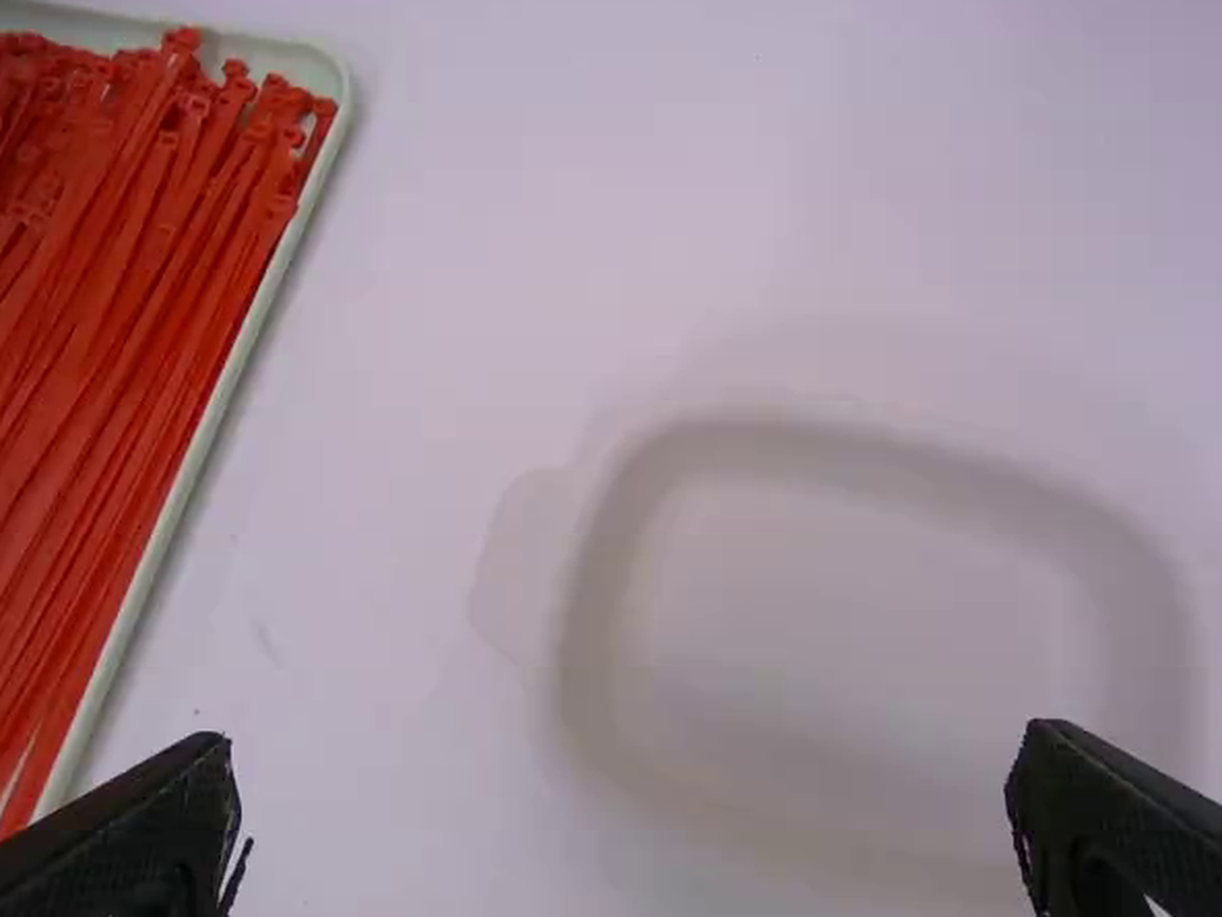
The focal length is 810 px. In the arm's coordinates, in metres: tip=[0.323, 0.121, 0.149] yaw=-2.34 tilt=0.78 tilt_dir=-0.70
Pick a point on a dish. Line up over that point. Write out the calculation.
Dish: at (872, 438)
Where the gripper would land: (674, 756)
Gap right in the image ≈ 0.075 m
Gap up in the image ≈ 0.108 m
Image right, in the arm's axes = (cos(yaw), sin(yaw)) = (cos(-2.34), sin(-2.34)) = (-0.696, -0.718)
Image up, in the arm's axes = (-sin(yaw), cos(yaw)) = (0.718, -0.696)
Move = gap right × image right + gap up × image up = 0.075 × (-0.696, -0.718) + 0.108 × (0.718, -0.696) = (0.025, -0.129) m
Goal = tip + move = (0.323, 0.121) + (0.025, -0.129) = (0.348, -0.008) m
Distance to move = √(0.025² + (-0.129)²) = 0.131 m
Already lined up (within 0.02 m)? 0.131 ≥ 0.02, so no
